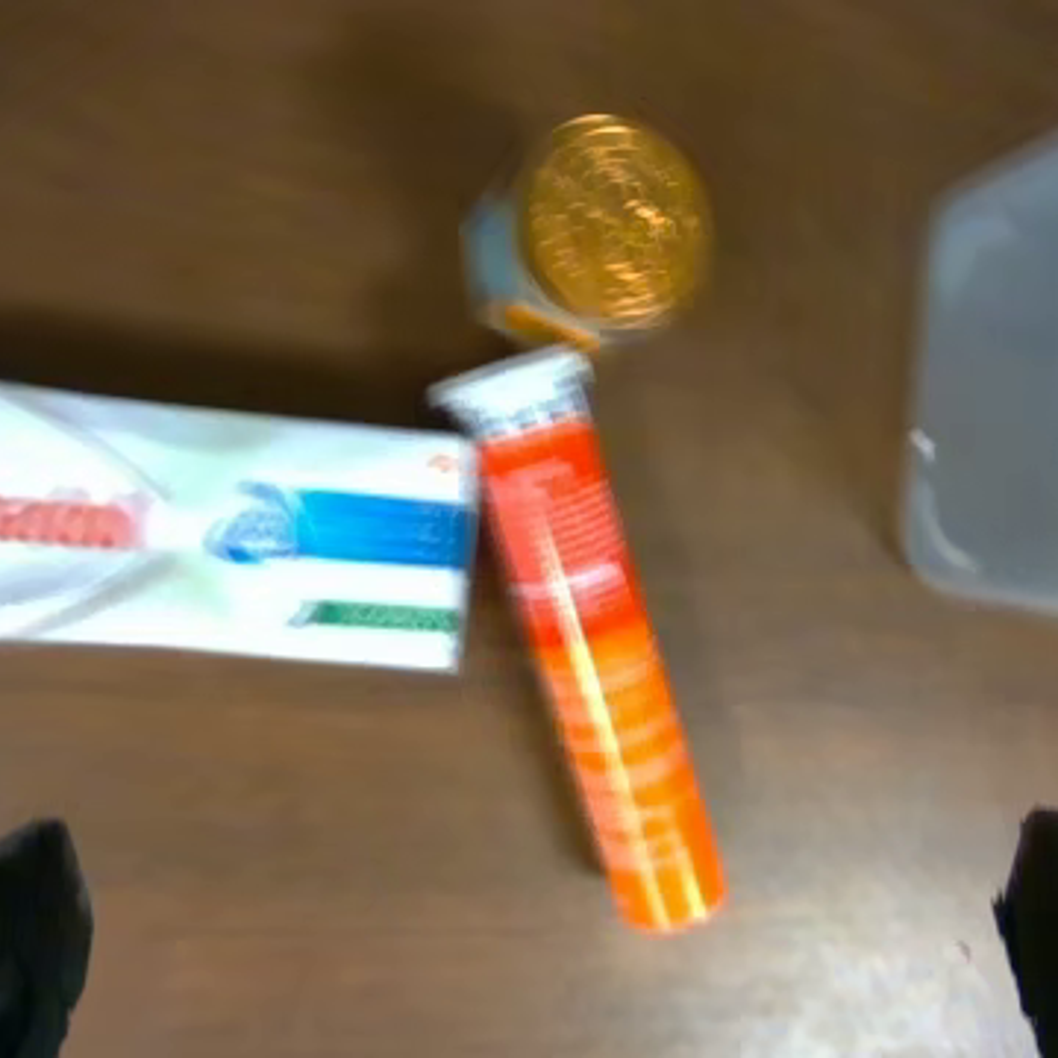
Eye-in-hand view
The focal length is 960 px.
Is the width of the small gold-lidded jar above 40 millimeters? yes
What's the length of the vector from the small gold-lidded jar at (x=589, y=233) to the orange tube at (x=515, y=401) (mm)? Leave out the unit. 38
